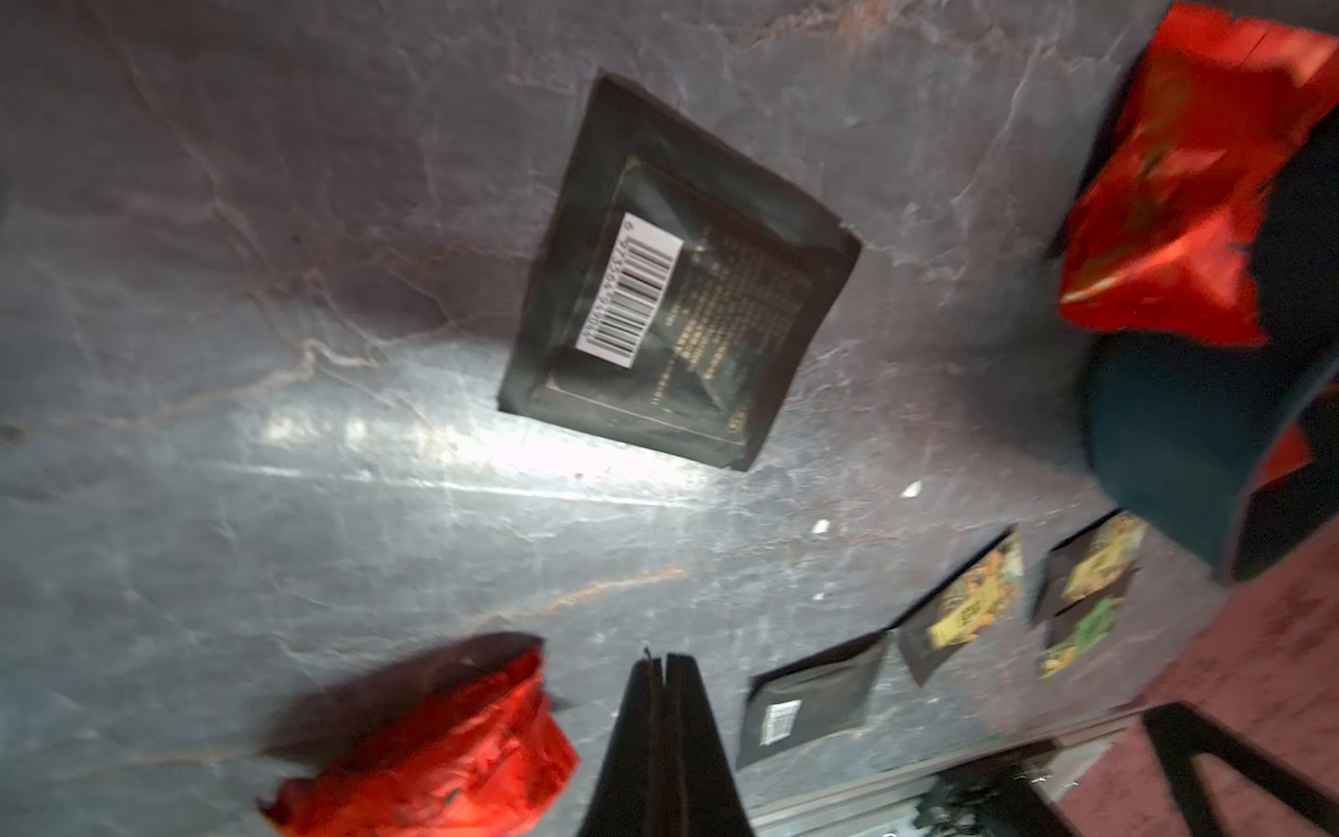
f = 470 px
need width of the barcode sachet at <644, 257>
Give it in inches.
Around 0.7 inches, I'd say.
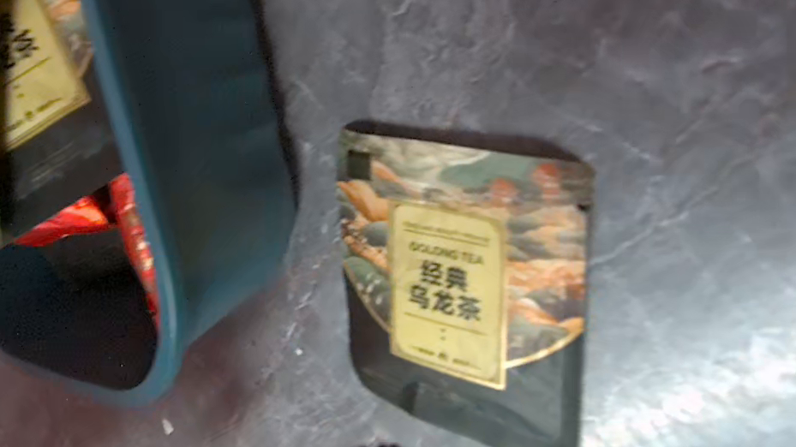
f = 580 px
need width of the yellow label at <446, 247>
Give it in inches.
Around 1.4 inches, I'd say.
